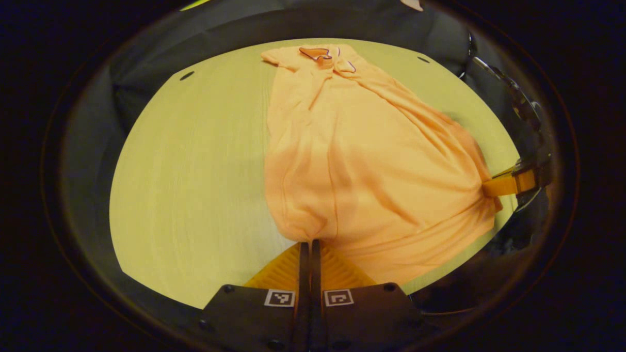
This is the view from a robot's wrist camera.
Operator: Which of these two is further from the camera: the spot at pixel (324, 283), the spot at pixel (348, 230)?
Robot: the spot at pixel (348, 230)
Operator: how far is the spot at pixel (253, 272) from the spot at pixel (348, 209) in real life
I need it in inches. Roughly is fine.
Robot: about 5 inches
Operator: I'm trying to figure out if the spot at pixel (348, 209) or the spot at pixel (368, 145) is closer to the camera. Which?
Robot: the spot at pixel (348, 209)
Operator: How far apart, point to point, are the spot at pixel (324, 283) and the spot at pixel (348, 230)? I need it in inches. Roughly is fine.
Robot: about 3 inches
Operator: So is the spot at pixel (253, 272) further from the camera than 7.6 inches, would you say? (Y/N)
Robot: N
